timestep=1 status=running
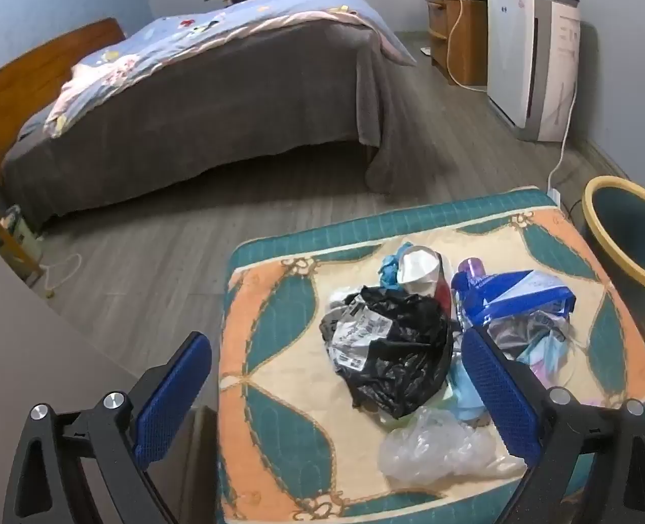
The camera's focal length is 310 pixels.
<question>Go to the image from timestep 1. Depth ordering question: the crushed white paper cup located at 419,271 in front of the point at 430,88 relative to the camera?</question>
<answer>Yes.</answer>
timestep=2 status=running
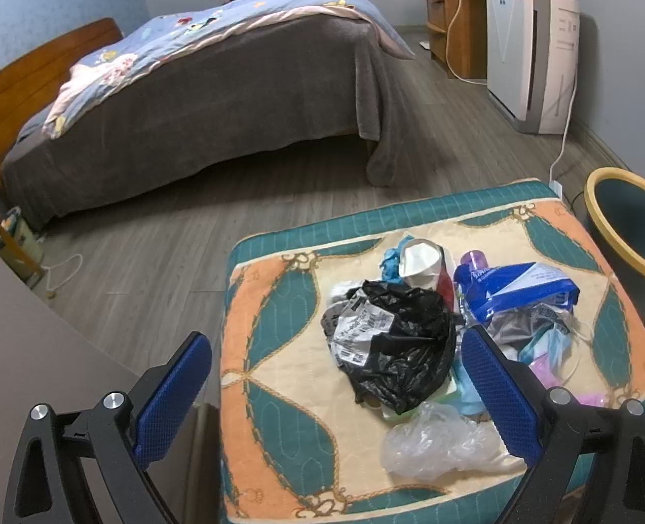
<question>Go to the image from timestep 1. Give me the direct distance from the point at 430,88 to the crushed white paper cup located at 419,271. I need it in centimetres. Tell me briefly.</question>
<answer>It comes to 144.7 cm.</answer>
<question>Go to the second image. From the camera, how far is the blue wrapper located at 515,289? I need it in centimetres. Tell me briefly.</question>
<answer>It's roughly 25.6 cm from the lens.</answer>
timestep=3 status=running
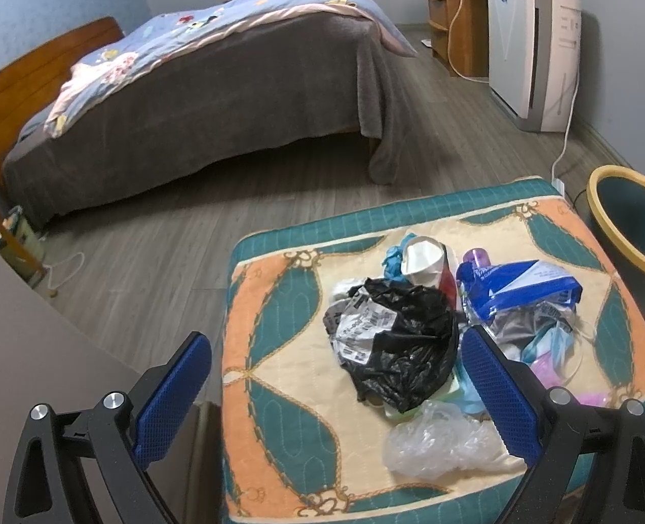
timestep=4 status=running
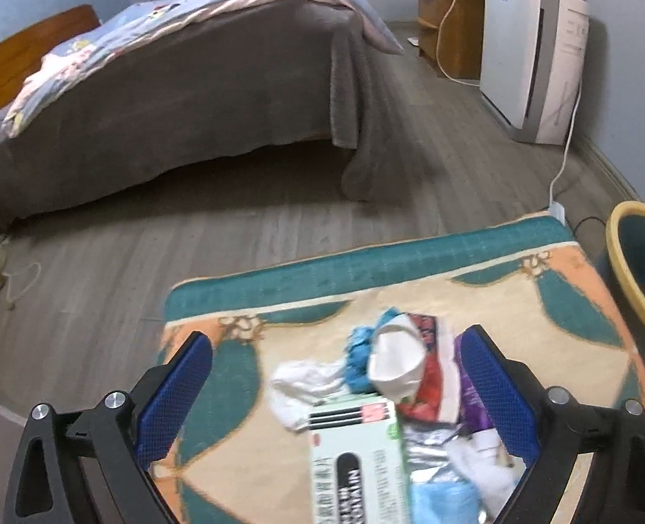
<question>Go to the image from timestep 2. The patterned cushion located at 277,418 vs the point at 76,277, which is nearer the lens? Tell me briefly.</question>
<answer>The patterned cushion located at 277,418 is closest.</answer>
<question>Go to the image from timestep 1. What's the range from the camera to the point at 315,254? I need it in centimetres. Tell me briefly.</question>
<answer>Around 41.7 cm.</answer>
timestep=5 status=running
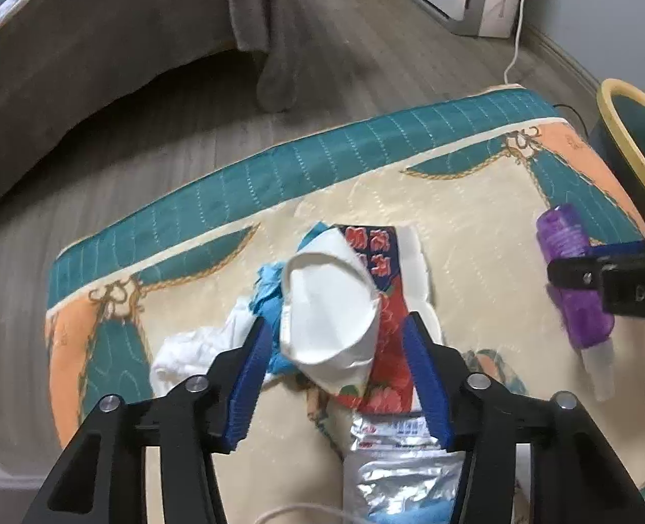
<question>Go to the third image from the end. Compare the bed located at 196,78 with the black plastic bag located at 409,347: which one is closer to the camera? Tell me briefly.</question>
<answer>The black plastic bag is nearer the lens.</answer>
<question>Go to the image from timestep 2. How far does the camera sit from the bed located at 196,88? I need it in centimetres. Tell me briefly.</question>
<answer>Close to 72.9 cm.</answer>
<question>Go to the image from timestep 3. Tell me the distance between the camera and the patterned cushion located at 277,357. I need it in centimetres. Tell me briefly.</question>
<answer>Its depth is about 33.2 cm.</answer>
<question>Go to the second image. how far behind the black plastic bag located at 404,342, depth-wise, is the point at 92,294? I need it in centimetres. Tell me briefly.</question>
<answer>Just about 55.7 cm.</answer>
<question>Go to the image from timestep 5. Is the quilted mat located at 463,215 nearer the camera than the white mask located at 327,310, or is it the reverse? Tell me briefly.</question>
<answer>The white mask is in front.</answer>
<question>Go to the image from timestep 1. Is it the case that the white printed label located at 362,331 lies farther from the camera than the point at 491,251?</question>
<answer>No.</answer>
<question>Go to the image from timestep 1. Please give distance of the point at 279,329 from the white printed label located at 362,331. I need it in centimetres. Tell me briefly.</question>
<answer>It's about 11.4 cm.</answer>
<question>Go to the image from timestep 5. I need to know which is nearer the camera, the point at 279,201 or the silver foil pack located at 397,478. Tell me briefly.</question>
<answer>The silver foil pack located at 397,478 is nearer.</answer>
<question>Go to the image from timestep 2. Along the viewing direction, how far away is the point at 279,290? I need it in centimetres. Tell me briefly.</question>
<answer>Estimated at 39.2 cm.</answer>
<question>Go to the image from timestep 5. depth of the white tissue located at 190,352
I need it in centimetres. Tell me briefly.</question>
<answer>It's about 15.7 cm away.</answer>
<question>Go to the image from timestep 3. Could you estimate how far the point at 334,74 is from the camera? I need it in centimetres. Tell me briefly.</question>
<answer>Estimated at 66.5 cm.</answer>
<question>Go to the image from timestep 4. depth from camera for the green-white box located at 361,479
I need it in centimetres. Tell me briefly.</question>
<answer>18.3 cm or so.</answer>
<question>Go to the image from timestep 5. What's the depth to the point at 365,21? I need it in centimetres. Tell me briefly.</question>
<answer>Around 75.7 cm.</answer>
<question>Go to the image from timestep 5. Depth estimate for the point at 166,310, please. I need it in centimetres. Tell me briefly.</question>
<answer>I'd say 17.9 cm.</answer>
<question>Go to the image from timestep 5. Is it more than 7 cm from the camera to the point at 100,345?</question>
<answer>Yes.</answer>
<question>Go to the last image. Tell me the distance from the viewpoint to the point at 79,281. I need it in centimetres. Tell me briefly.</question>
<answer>That's 18.7 cm.</answer>
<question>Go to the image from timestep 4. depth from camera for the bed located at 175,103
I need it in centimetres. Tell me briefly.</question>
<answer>The camera is 62.4 cm from the bed located at 175,103.</answer>
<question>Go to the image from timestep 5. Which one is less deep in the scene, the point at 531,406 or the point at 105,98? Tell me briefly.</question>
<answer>The point at 531,406, it seems.</answer>
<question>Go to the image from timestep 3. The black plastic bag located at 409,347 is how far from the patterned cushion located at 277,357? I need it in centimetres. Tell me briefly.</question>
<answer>Somewhere around 14.8 cm.</answer>
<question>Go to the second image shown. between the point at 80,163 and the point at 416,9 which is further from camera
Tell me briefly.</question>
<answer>The point at 416,9 lies farther out.</answer>
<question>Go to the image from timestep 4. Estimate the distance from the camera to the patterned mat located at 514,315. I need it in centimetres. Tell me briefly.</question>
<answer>Depth: 26.7 cm.</answer>
